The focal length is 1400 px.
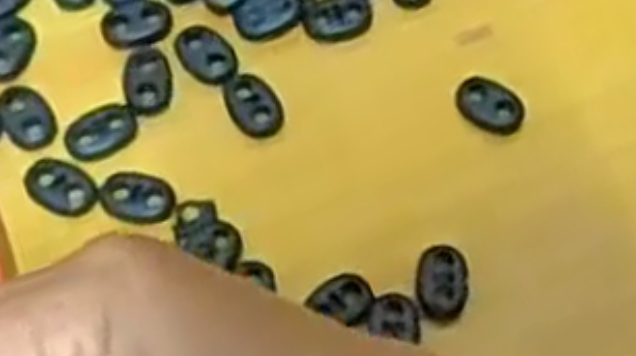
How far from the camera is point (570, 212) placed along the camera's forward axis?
0.412 meters

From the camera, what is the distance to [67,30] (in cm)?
44.0

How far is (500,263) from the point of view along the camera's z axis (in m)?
0.406

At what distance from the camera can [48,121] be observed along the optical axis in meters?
0.425

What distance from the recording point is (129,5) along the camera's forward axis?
1.455 feet

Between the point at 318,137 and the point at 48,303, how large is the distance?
0.172m

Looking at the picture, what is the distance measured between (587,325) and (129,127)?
14.8cm

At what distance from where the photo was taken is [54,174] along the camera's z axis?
0.417 meters

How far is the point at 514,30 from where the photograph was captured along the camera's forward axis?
1.444 feet

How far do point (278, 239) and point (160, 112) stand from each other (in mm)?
55

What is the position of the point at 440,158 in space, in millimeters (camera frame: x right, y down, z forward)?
(37, -6, 424)

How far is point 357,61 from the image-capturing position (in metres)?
0.437

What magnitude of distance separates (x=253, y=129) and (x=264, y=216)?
29 millimetres

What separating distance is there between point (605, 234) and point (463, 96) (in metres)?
0.062

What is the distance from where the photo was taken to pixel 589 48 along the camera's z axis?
44.0 cm

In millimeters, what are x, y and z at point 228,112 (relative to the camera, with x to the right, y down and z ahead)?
(-27, -20, 428)

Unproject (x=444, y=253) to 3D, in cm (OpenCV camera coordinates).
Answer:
(3.7, 2.2, 40.5)
